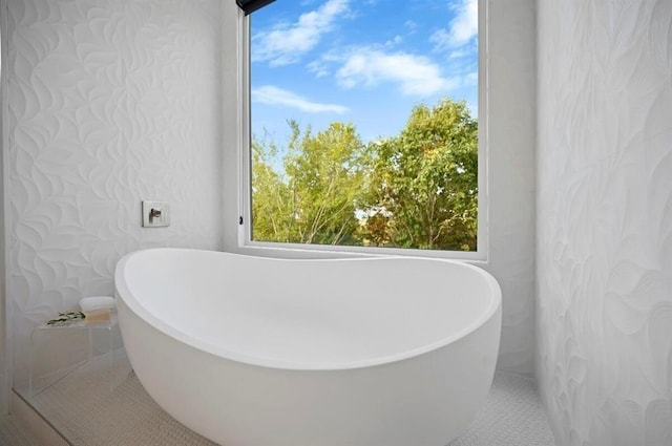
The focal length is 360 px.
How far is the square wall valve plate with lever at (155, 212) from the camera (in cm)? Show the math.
Endpoints: (142, 214), (169, 214)
Real size ≈ 15.2 cm
Apparent size = 169 - 142 = 27 px
Distance = focal length × real size / apparent size = 360 × 15.2 / 27 = 202.7 cm
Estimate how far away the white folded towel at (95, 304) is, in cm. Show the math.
Endpoints: (80, 308), (115, 300)
Real size ≈ 15.1 cm
Apparent size = √((115 - 80)² + (308 - 300)²) = 36 px
Distance = focal length × real size / apparent size = 360 × 15.1 / 36 = 151.0 cm
